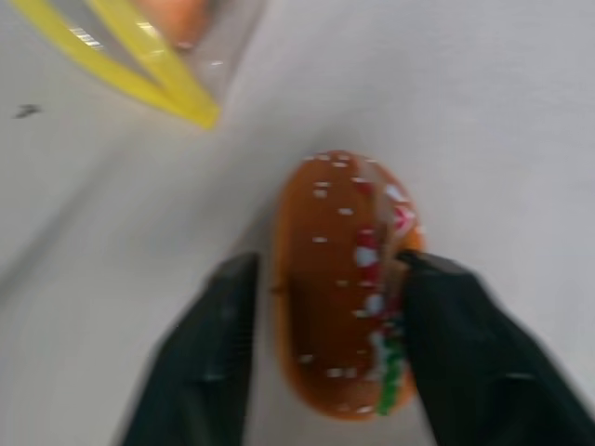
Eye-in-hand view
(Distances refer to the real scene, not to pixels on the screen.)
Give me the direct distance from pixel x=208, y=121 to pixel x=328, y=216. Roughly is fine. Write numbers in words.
seven centimetres
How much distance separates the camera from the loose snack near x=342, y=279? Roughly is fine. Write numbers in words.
nine centimetres
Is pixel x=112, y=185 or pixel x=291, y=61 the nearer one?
pixel x=112, y=185
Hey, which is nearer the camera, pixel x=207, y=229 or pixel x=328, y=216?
pixel x=328, y=216
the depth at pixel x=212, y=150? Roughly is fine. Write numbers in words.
fourteen centimetres
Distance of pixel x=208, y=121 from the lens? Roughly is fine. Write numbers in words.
fourteen centimetres
